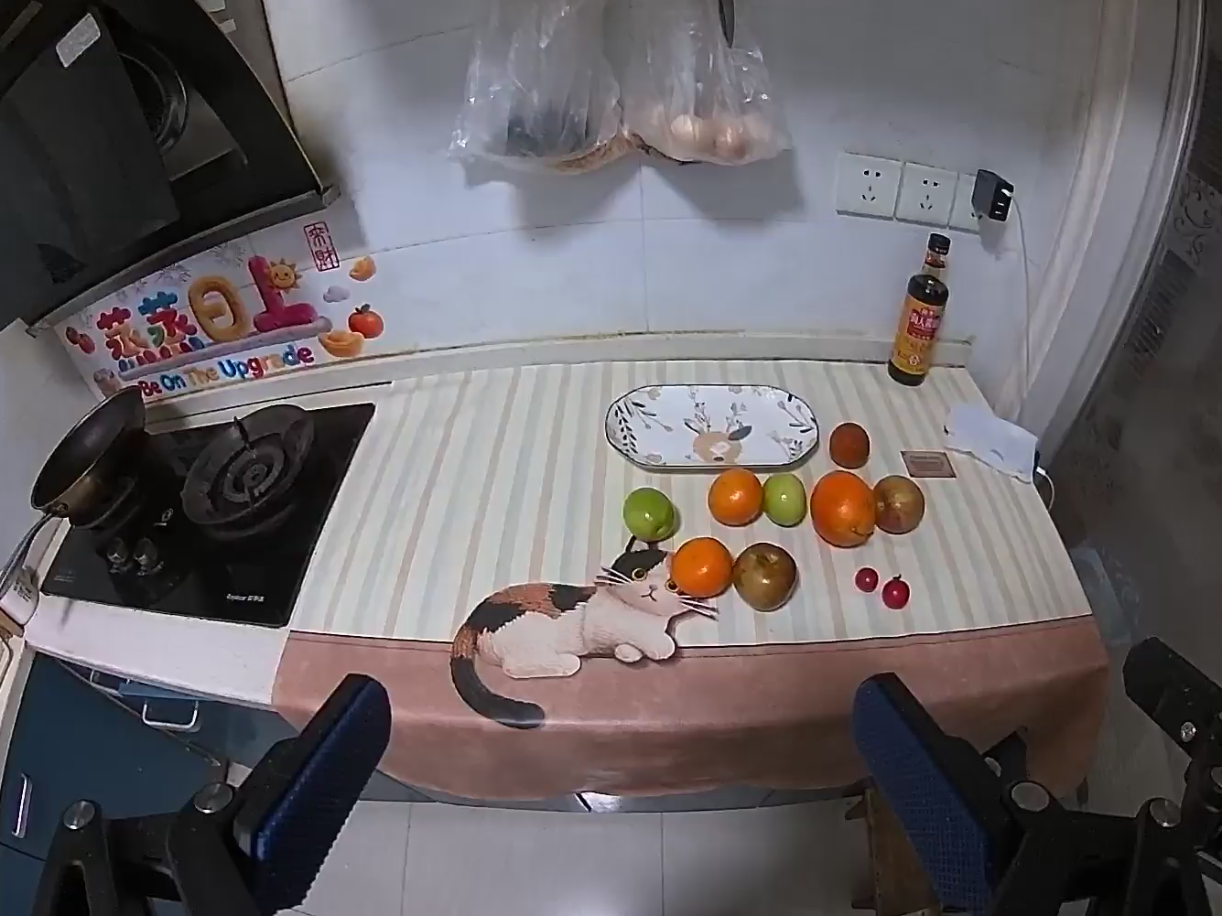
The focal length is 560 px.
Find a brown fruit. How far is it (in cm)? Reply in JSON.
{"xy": [898, 496], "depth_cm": 57.8}
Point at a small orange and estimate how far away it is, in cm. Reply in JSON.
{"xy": [735, 496], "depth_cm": 60.0}
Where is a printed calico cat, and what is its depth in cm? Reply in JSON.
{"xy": [536, 628], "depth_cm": 56.5}
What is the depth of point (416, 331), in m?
0.808
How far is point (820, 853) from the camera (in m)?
1.074
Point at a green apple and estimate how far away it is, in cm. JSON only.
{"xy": [786, 504], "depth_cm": 59.6}
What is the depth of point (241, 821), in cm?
6.1
